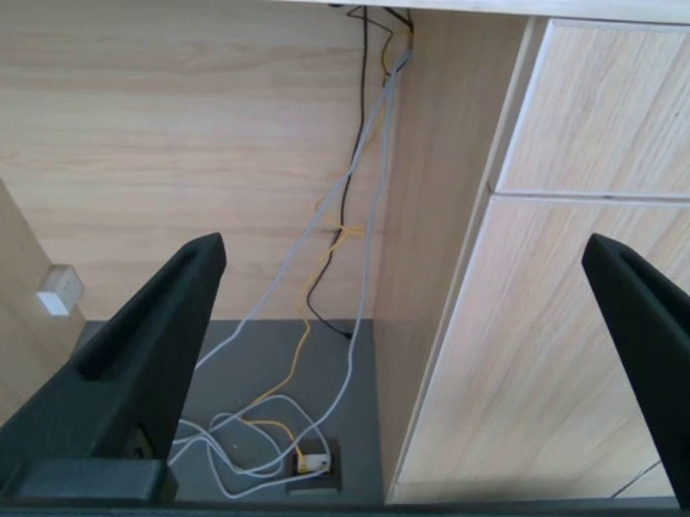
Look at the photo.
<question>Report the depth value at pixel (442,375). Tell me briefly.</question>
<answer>Depth: 543 millimeters.</answer>
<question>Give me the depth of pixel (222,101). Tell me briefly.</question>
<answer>I'd say 844 millimeters.</answer>
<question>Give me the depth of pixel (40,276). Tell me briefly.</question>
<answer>Approximately 1067 millimeters.</answer>
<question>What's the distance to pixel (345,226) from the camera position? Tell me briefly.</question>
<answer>Roughly 1037 millimeters from the viewpoint.</answer>
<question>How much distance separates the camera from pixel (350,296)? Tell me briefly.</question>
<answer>It's roughly 1203 millimeters from the lens.</answer>
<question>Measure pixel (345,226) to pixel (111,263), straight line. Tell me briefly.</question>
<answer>Approximately 540 millimeters.</answer>
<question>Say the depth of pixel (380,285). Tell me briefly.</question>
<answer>Maybe 1089 millimeters.</answer>
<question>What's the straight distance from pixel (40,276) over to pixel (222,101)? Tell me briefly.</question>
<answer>The distance is about 577 millimeters.</answer>
